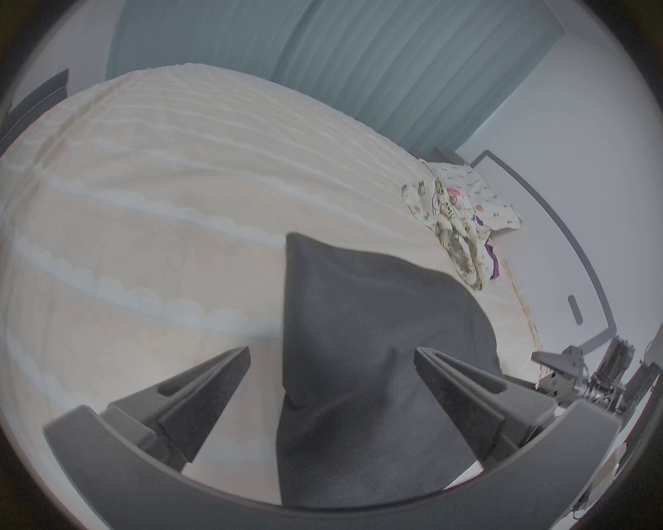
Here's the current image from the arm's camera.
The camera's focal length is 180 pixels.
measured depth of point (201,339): 3.4 inches.
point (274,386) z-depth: 3.7 inches.
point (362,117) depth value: 43.7 inches.
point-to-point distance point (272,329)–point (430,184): 16.3 inches.
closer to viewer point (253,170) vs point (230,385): Point (230,385).
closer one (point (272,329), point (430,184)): Point (272,329).
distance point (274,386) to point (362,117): 62.9 inches.
